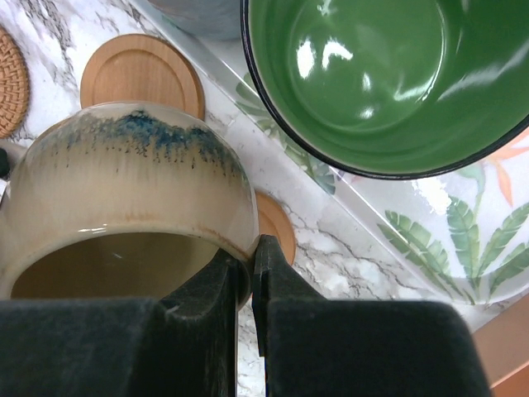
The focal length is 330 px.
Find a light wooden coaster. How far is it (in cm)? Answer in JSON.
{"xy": [135, 66], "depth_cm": 22.0}
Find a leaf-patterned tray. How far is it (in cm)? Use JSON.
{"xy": [455, 227], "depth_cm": 22.0}
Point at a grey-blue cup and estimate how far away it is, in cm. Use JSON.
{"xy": [207, 18], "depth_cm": 16.3}
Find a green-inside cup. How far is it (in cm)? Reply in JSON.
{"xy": [390, 88], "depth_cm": 19.2}
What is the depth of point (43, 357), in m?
0.031
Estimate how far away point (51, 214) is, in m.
0.090
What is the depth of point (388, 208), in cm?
22.3
